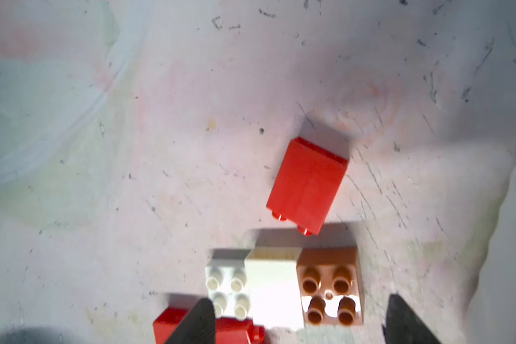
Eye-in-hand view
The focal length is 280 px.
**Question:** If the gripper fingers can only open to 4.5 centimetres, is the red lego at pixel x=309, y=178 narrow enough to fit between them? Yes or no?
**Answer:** Yes

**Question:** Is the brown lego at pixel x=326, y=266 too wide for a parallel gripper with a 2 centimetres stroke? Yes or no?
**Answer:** Yes

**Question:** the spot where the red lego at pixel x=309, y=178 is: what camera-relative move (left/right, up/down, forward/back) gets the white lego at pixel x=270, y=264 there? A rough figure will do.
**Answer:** Right 2 centimetres, up 5 centimetres and back 1 centimetre

